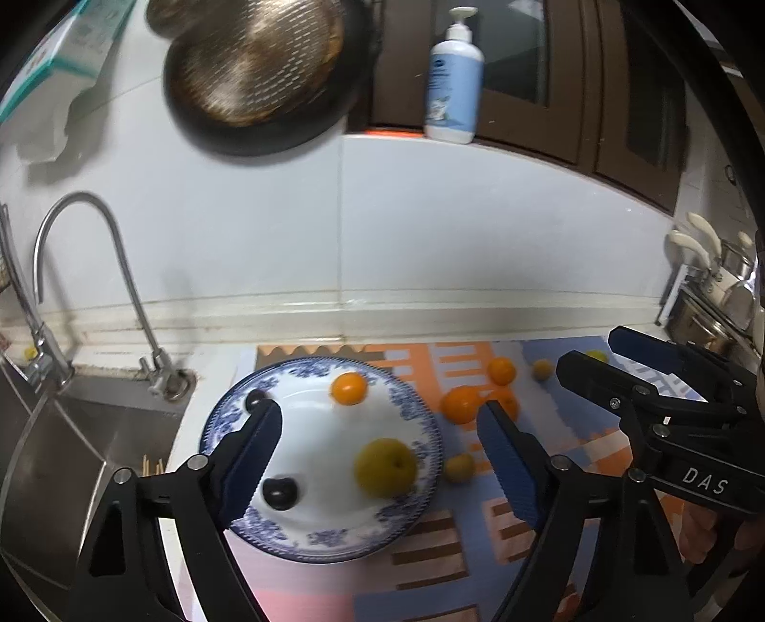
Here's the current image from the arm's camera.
Input: Cutting a taut straight cable from the camera to each object, which object, the large yellow-green fruit located at (385, 467) or the small orange fruit located at (350, 387), gets the longer cable?
Output: The small orange fruit.
Input: Adding atmospheric haze in post, where far objects fade toward gray, which of the small orange fruit located at (350, 387) or the large yellow-green fruit located at (385, 467) would keep more of its original color?
Output: The large yellow-green fruit.
